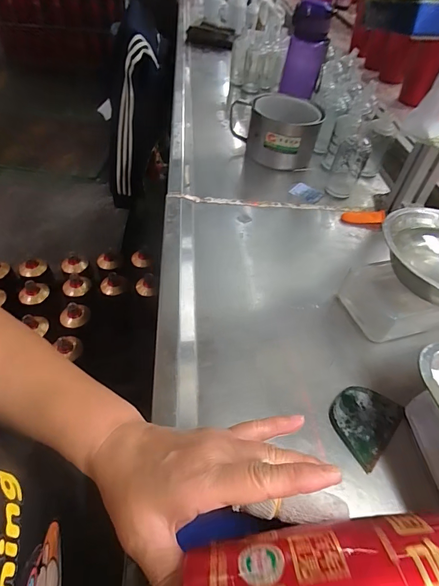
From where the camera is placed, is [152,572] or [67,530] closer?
[152,572]

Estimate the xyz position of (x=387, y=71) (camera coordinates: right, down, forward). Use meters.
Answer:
(0.486, -0.640, 1.027)

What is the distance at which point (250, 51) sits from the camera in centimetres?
89.7

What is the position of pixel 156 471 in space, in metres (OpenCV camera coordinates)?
(-0.039, 0.110, 0.218)

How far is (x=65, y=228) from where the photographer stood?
1.43m

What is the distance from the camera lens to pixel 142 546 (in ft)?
0.66

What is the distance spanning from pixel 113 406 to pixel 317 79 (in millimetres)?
777

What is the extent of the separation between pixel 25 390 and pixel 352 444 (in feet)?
0.95

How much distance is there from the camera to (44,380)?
27.6 centimetres

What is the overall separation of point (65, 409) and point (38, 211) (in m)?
1.42

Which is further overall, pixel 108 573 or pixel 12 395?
pixel 108 573

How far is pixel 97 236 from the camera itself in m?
1.45

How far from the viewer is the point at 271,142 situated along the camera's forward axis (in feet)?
2.12

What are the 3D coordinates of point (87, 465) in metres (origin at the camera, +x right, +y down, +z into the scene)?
(-0.091, 0.118, 0.245)

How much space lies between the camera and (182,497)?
0.20m

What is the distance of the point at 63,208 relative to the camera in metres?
1.50

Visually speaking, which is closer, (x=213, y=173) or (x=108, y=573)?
(x=108, y=573)

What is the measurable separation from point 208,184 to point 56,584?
66.6 cm

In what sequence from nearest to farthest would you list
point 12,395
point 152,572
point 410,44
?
1. point 152,572
2. point 12,395
3. point 410,44

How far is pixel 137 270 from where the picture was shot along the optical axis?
1047 millimetres

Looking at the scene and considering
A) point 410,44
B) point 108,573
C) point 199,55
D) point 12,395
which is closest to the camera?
point 12,395

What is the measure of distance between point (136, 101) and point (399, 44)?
73.7 cm

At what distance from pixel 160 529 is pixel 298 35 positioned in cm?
81.2
